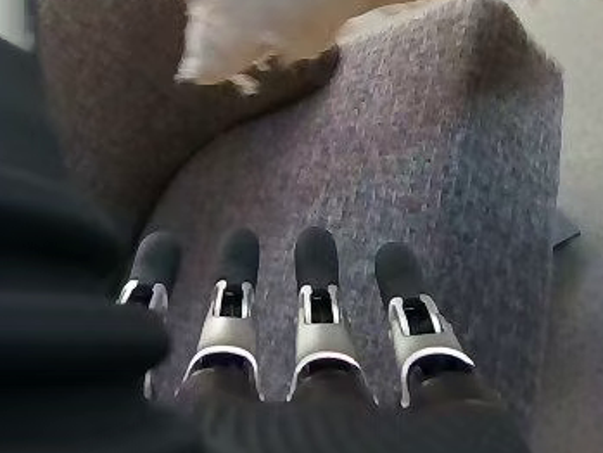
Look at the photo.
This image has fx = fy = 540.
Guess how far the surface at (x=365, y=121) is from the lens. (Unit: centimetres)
49.4 cm

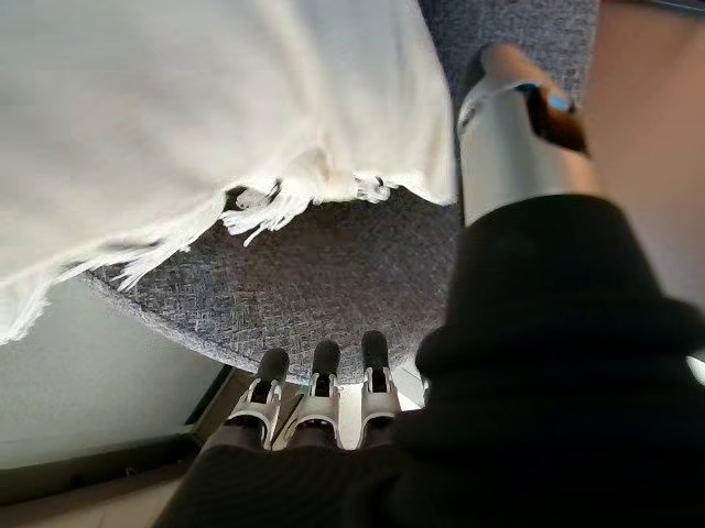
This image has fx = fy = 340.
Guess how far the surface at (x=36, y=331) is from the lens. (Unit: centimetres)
75.3 cm

